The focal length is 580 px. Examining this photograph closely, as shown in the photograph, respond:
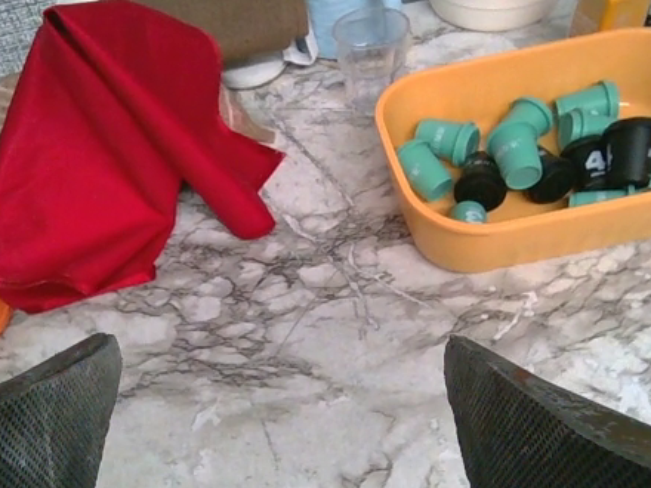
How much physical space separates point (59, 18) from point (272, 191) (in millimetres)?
209

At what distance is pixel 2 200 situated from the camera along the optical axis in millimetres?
428

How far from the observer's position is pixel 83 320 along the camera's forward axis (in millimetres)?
412

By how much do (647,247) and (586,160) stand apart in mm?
73

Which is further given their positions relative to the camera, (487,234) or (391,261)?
(391,261)

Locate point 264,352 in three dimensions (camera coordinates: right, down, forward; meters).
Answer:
(-0.041, 0.073, 0.384)

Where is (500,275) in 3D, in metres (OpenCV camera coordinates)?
(0.120, 0.022, 0.407)

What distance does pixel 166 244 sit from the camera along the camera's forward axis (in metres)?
0.452

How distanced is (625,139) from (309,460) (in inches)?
11.56

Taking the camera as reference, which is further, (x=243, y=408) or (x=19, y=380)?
(x=243, y=408)

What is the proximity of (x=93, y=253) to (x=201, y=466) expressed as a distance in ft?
0.598

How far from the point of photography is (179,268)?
0.436 m

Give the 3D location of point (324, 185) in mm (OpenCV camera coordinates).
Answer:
(-1, -47, 477)

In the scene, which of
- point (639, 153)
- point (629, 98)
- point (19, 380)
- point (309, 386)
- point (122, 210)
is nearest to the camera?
point (19, 380)

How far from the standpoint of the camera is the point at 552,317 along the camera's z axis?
38.4 cm

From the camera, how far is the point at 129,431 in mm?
355

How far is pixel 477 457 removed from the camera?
0.399ft

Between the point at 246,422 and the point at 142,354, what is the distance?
0.092m

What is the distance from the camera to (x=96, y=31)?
34.0 cm

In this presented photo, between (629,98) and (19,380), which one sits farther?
(629,98)

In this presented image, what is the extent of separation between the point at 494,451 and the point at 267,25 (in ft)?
1.499

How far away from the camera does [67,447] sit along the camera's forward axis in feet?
0.358

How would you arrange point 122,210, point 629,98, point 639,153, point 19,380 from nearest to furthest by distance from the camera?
point 19,380 < point 639,153 < point 122,210 < point 629,98
